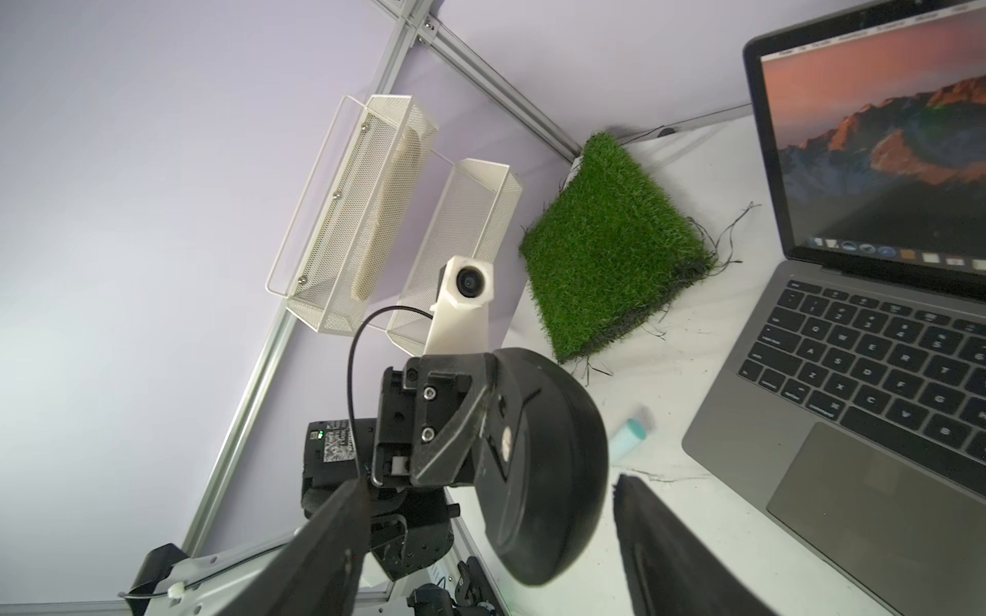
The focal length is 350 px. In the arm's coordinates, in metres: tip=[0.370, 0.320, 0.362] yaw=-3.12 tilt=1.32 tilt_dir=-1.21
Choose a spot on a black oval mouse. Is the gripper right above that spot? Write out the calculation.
Black oval mouse: at (544, 453)
Where the gripper would land: (515, 503)
Error right in the picture ≈ 0.013 m
Error up in the picture ≈ 0.011 m
Picture right, in the arm's axes = (cos(yaw), sin(yaw)) = (cos(-3.12), sin(-3.12)) = (-1.000, -0.022)
Picture up, in the arm's axes = (-sin(yaw), cos(yaw)) = (0.022, -1.000)
Move = error right × picture right + error up × picture up = 0.013 × (-1.000, -0.022) + 0.011 × (0.022, -1.000) = (-0.013, -0.011) m
Target = tip + move = (0.370, 0.320) + (-0.013, -0.011) = (0.357, 0.309) m
Distance to move = √((-0.013)² + (-0.011)²) = 0.017 m
Lined up (within 0.02 m)? 0.017 < 0.02, so yes
